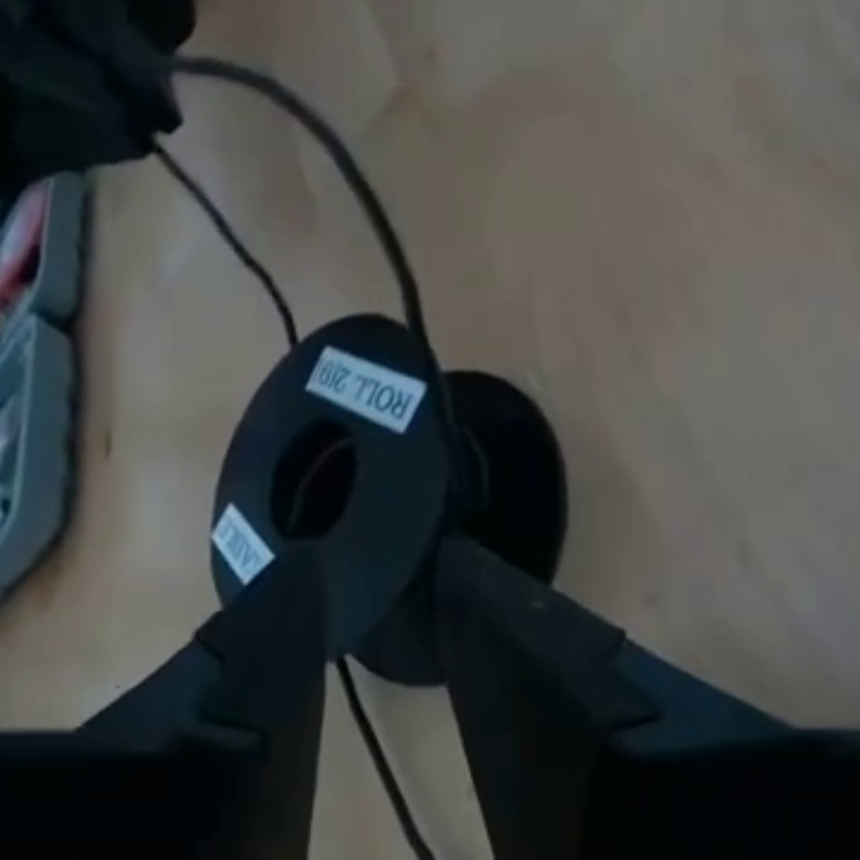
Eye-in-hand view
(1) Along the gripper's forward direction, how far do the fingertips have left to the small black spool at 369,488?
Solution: Looks like 0.027 m.
